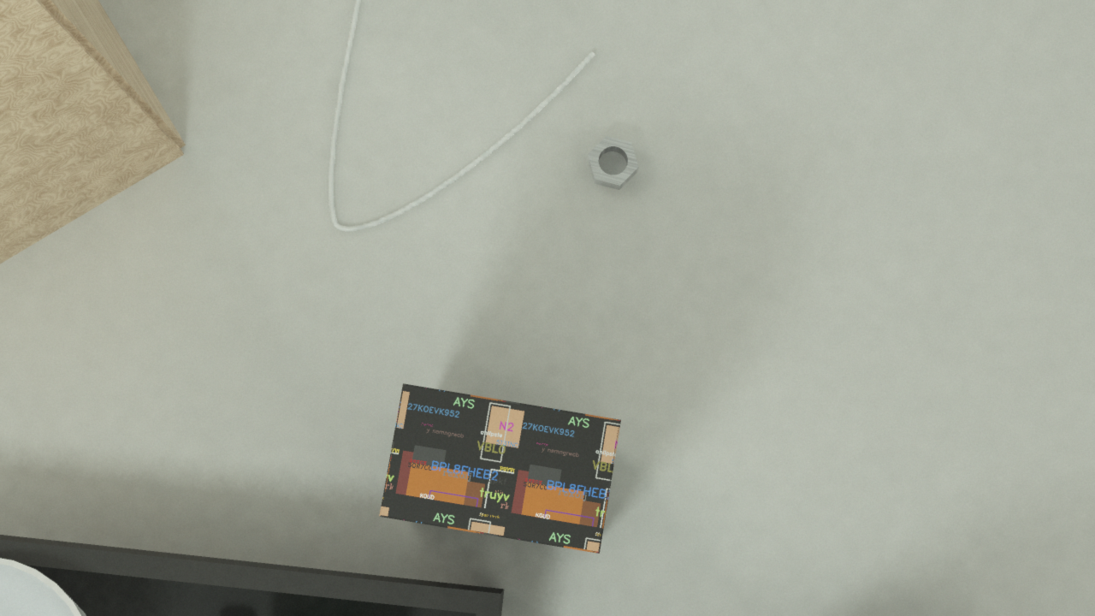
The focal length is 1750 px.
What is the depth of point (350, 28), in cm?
101.0
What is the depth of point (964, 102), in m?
1.006
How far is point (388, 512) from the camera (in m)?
0.800
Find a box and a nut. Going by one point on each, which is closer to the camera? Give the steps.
Box: pixel (500, 468), depth: about 80.3 cm
Nut: pixel (615, 147), depth: about 99.1 cm
Depths: 80.3 < 99.1
Closer: box
